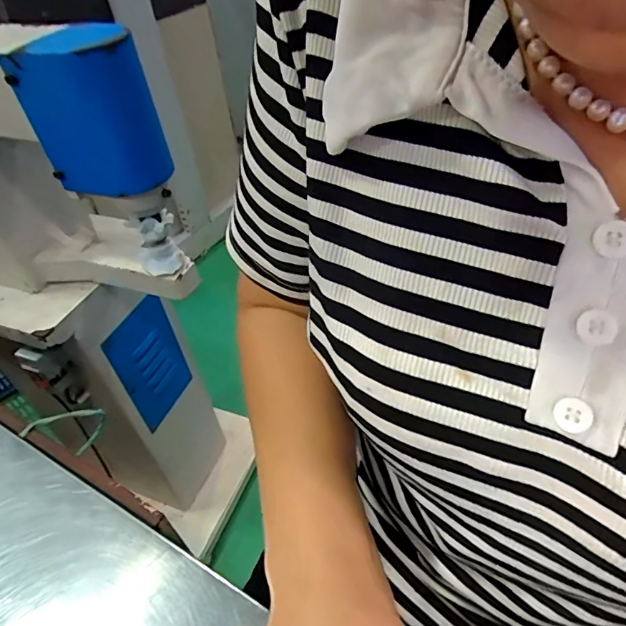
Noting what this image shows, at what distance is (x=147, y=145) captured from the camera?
0.519 meters

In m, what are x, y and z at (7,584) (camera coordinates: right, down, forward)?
(-0.194, 0.173, 0.305)

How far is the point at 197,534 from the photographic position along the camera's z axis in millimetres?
1029

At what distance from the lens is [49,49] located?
453 mm

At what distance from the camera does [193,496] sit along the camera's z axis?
1103mm

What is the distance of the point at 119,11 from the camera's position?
1226 millimetres

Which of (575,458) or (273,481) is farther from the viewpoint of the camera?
(273,481)

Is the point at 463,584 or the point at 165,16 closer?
the point at 463,584

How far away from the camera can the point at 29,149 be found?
65.8 centimetres

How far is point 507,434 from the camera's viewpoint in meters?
0.162

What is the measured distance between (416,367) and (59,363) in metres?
0.675

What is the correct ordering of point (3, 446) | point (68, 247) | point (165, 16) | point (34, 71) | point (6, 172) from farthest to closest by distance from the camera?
point (165, 16)
point (68, 247)
point (6, 172)
point (34, 71)
point (3, 446)

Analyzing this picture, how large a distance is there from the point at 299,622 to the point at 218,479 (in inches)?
39.34

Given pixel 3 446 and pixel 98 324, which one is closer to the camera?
pixel 3 446

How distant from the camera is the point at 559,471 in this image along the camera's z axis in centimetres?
15.4

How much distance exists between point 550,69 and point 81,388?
801 millimetres

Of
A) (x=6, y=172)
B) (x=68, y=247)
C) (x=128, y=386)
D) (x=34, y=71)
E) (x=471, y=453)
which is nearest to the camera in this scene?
(x=471, y=453)

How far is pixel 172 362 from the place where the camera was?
0.892 meters

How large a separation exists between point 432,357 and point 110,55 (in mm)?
454

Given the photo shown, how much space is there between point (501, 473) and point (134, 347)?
719 millimetres

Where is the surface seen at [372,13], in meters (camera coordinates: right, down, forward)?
(0.020, -0.102, 0.159)

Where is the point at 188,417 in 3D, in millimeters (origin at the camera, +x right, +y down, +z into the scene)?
(-282, 237, 1077)
